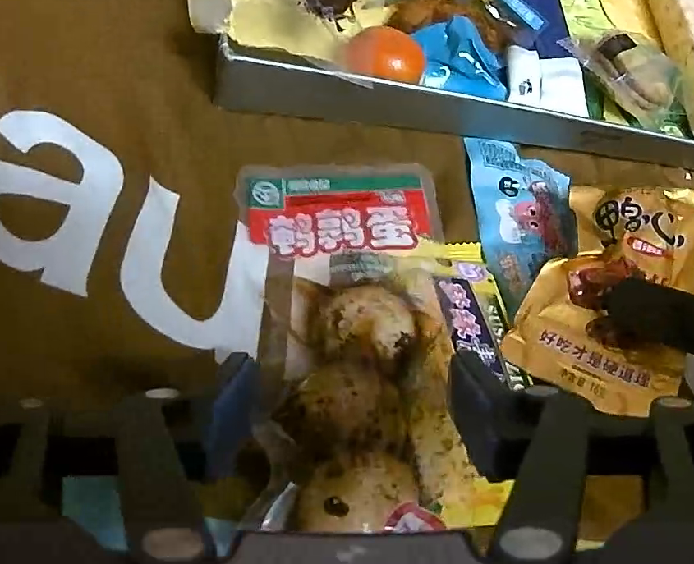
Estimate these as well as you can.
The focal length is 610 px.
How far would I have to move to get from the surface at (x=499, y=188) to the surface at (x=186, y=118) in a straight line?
They're about 0.128 m apart.
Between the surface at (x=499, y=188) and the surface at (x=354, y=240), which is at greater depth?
The surface at (x=499, y=188) lies farther out.
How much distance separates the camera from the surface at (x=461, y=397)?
It's about 0.123 m away.
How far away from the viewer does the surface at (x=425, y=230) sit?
Roughly 0.219 m from the viewpoint.
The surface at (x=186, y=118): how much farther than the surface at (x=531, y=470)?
By about 0.121 m.
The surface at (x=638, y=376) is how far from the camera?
0.190 m, roughly.
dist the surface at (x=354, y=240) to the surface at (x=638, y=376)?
Around 0.109 m.
